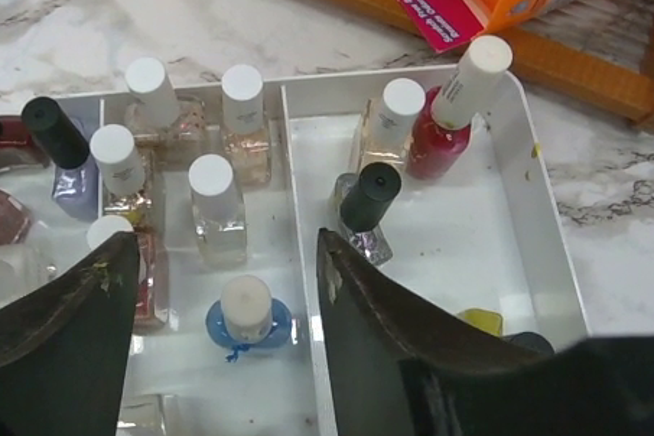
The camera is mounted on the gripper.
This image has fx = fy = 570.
Input: Rotate the picture so its right edge becomes the top. Is the blue bottle at <247, 319> now below or above the white cap at <484, 64>?
[A] above
[B] below
Output: [B]
Input: Pushing the blue bottle at <247, 319> away from the polish bottle at <452, 104>: left or right, camera view?
[A] left
[B] right
Output: [A]
Input: Tearing strips off a print of this image starting at its top, which of the polish bottle at <452, 104> or the blue bottle at <247, 319> is torn away first?
[A] the polish bottle
[B] the blue bottle
Output: [A]
Input: Cutting the print down the middle and keeping only the right piece, would you still have most of the polish bottle at <452, 104>?
[A] yes
[B] no
Output: [A]
Input: Want the white tray at <474, 237> farther from the image centre? Push it from which side, right or left?
[A] right
[B] left
Output: [B]
